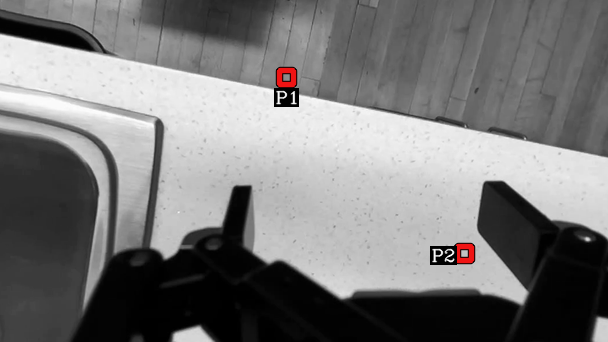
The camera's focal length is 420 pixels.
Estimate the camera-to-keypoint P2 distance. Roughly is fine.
Keypoint P2 has a depth from the camera of 440 mm.
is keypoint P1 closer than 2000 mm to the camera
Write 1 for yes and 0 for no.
1
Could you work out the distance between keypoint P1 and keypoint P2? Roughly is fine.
The Euclidean distance from keypoint P1 to keypoint P2 measures 880 mm.
